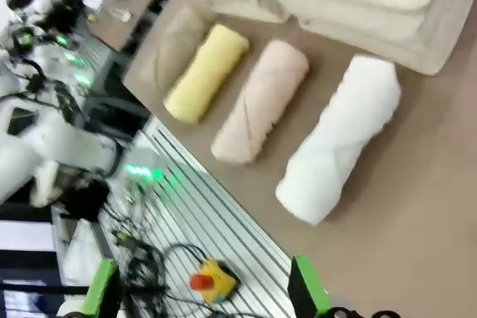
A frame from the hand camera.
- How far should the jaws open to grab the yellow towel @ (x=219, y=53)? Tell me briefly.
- 7.1 cm or so.
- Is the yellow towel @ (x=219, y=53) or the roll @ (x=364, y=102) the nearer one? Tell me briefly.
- The roll is closest.
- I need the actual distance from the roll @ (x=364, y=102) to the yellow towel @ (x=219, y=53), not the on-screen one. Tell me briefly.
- Roughly 32.3 cm in a straight line.
